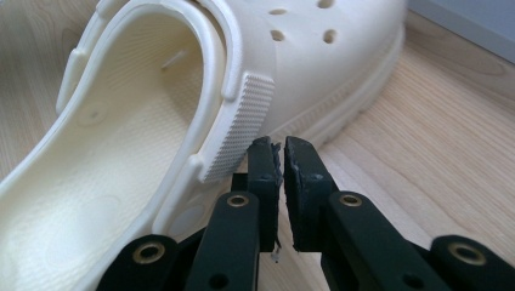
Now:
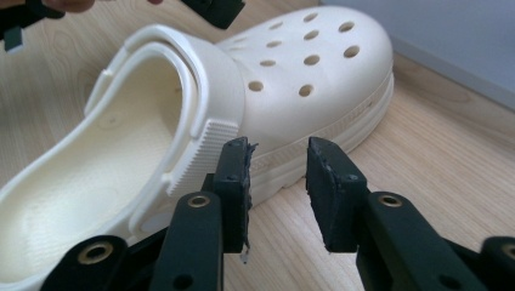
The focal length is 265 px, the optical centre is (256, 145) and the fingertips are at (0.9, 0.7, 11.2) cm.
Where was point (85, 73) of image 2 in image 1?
[70, 33]
